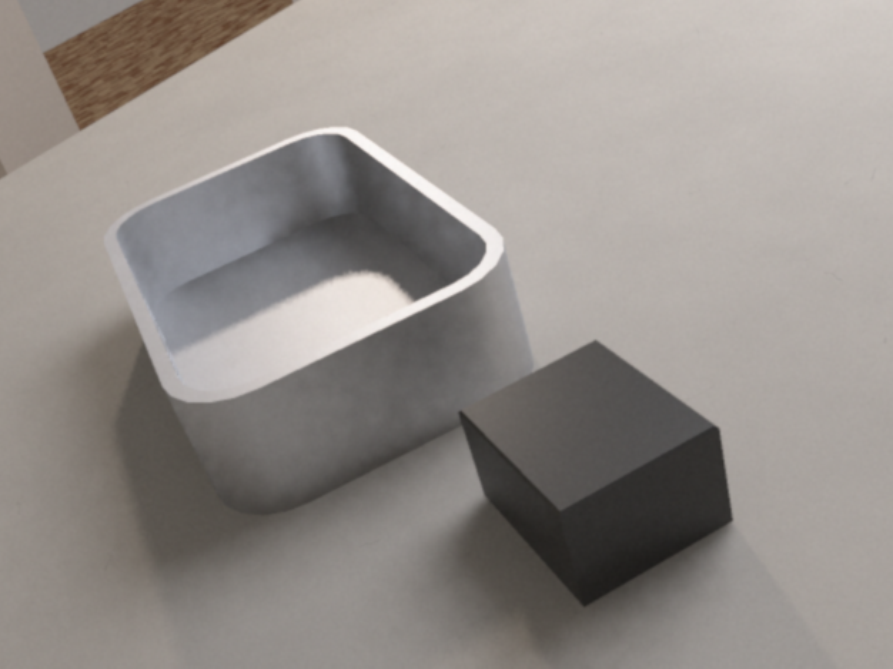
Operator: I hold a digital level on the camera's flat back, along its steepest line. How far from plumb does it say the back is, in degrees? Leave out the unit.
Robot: 33
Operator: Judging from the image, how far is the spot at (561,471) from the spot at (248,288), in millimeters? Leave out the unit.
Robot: 186
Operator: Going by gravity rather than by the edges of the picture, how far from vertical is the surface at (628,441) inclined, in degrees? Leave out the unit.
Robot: 90
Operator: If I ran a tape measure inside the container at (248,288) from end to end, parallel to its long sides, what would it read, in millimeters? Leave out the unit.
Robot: 143
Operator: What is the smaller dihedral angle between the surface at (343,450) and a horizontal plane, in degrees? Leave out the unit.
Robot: 90
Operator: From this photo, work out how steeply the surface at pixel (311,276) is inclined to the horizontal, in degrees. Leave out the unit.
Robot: 0
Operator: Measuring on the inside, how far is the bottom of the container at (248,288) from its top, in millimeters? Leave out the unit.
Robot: 35
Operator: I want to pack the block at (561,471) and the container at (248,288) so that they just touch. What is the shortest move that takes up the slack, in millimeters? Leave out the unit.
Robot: 28
